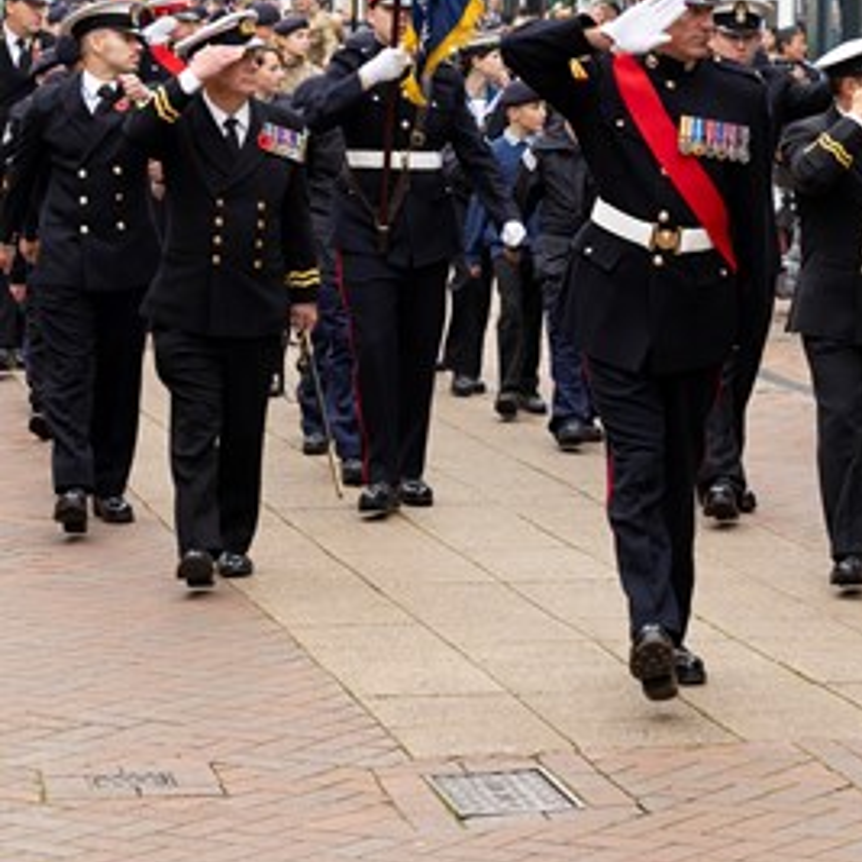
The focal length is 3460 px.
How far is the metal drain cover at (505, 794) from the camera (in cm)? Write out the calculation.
Edges: (438, 799), (572, 790)
True size ≈ 32.2 cm
Apparent size = √((572 - 438)² + (799 - 790)²) = 134 px
Depth = focal length × true size / apparent size = 3460 × 32.2 / 134 = 831.4 cm
